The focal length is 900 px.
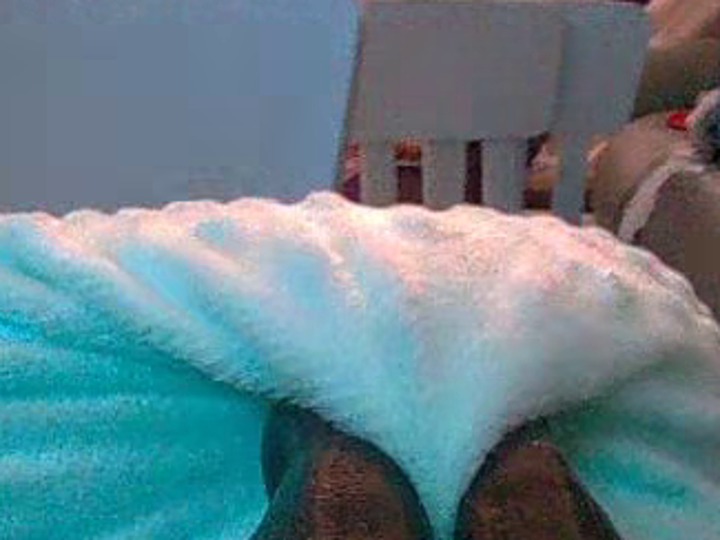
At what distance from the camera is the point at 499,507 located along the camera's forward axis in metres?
0.070

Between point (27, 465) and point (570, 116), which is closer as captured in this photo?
point (27, 465)

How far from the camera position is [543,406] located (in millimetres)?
86

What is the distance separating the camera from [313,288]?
9.9 cm

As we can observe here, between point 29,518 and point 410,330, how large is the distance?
0.047 metres

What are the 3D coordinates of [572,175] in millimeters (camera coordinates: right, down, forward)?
(315, -137, 1363)

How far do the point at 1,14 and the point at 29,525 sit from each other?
0.456 m

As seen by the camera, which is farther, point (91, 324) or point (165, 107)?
point (165, 107)

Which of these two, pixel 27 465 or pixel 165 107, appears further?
pixel 165 107

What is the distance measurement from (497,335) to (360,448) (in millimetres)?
20

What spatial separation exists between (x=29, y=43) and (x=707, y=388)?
0.450 m

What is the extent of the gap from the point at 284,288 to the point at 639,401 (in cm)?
4.5

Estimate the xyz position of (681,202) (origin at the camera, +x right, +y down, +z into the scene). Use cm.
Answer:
(37.5, -7.7, 107.4)

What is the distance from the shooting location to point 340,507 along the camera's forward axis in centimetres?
6.9

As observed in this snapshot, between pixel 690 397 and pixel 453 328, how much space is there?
4.7 cm

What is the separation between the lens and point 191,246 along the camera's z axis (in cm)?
11.3

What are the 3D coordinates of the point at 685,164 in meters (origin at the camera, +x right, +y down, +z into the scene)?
(0.407, -0.130, 1.154)

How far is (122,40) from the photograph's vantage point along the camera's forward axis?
0.485 m

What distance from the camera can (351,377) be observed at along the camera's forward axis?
84 mm

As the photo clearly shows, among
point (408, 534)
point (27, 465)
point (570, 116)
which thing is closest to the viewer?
point (408, 534)

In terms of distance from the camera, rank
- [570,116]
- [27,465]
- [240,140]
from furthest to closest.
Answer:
1. [570,116]
2. [240,140]
3. [27,465]

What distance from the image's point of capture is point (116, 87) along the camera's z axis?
1.597 feet

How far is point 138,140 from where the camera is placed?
0.488 m
